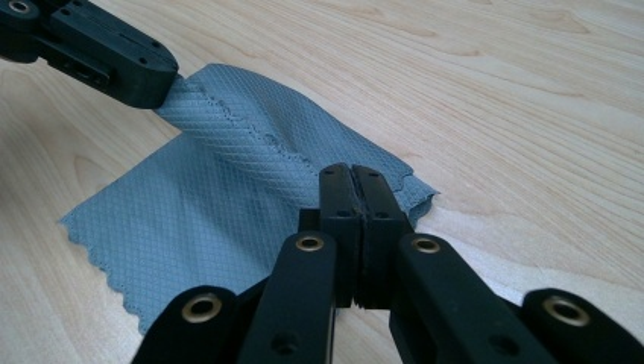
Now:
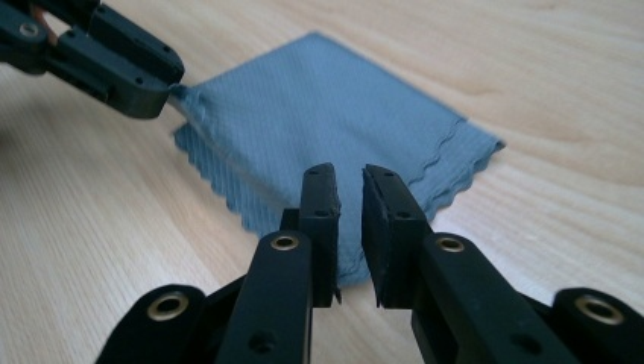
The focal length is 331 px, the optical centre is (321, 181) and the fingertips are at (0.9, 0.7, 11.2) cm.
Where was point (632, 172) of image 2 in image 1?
[539, 250]
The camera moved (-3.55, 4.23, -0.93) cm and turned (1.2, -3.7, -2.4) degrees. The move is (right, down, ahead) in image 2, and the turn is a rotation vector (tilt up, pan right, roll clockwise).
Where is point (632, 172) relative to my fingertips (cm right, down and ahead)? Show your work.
Match in image 1: (539, 250)
Lens distortion: small
Corrected for the turn = (539, 250) rotated by (-1.2, 3.7, 2.4) degrees = (569, 271)
Shift in y = 271 - 172 = 99 px
Pixels from centre = 271 - 181 = 90 px
Depth = (focal length * move down - pixels from centre * move ahead) / shift = (331 * 4.23 - 90 * (-0.93)) / 99 = (1400.13 - (-83.7)) / 99 = 1483.83 / 99 = 15.0 cm
Right of the camera = (x - centre x) * depth / focal length = (632 - 321) * 15.0 / 331 = 14.1 cm
Down from the camera = (y - centre y) * depth / focal length = (172 - 181) * 15.0 / 331 = -0.4 cm
From the fingertips = (right, down, depth) - fingertips = (14.1, -0.4, 15.0) - (0.9, 0.7, 11.2) = (13.2, -1.1, 3.8) cm
Would the fingertips close on that exact spot? no
